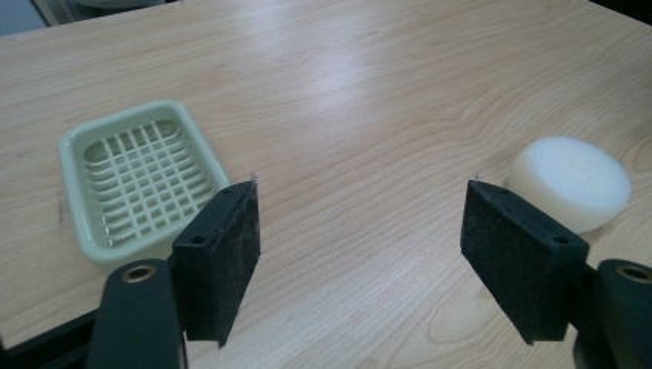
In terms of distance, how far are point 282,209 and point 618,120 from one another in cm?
31.1

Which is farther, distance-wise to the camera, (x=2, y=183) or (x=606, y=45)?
(x=606, y=45)

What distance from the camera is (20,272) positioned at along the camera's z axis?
19.7 cm

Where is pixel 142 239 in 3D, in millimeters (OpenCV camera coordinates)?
(-97, 29, 176)

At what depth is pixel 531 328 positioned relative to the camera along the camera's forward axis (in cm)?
7.3

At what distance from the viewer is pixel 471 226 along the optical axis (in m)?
0.10

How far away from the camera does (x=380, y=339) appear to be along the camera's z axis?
0.18 metres

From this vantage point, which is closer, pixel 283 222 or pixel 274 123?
pixel 283 222

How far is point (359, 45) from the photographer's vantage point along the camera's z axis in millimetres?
367

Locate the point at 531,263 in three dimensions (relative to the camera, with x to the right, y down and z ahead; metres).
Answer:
(0.045, 0.017, 0.072)

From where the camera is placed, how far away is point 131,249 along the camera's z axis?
0.564 ft

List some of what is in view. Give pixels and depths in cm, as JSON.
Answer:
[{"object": "table", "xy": [369, 93], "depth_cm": 31.4}, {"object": "pale green slotted soap dish", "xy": [142, 179], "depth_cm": 22.0}]

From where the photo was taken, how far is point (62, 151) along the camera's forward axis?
21.6 centimetres

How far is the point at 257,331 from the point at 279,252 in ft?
0.16

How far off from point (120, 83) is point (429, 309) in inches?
12.86

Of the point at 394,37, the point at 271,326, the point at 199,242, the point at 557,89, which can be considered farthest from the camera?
the point at 394,37

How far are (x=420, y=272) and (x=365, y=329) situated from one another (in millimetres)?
49

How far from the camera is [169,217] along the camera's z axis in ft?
0.66
